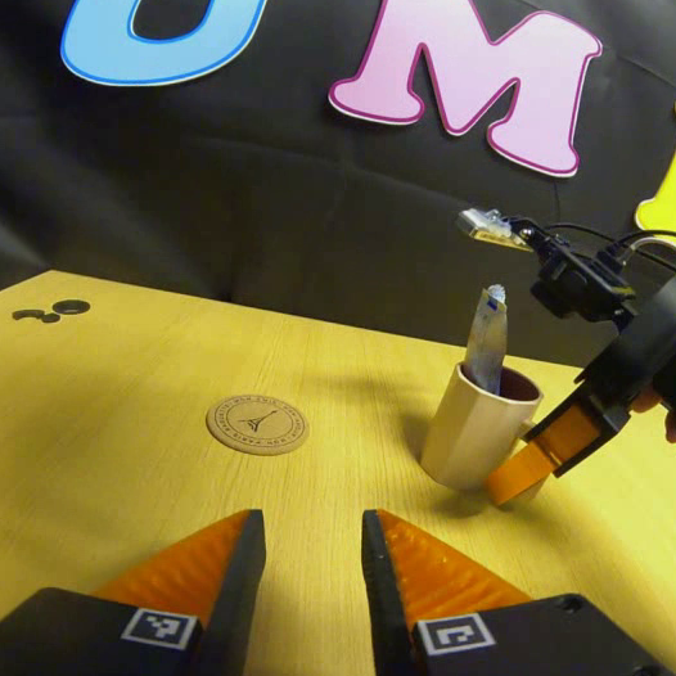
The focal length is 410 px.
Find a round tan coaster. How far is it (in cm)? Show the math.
Location: (257, 424)
Opposite edges: (207, 424), (306, 424)
Size in the image = 306 - 207 = 99 px
Physical size ≈ 8.9 cm
Distance = focal length * physical size / size in the image = 410 * 8.9 / 99 = 36.9 cm
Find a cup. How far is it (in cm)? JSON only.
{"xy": [481, 422], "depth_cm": 29.1}
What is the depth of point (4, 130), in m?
0.392
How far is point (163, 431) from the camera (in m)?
0.312
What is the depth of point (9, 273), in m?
0.541
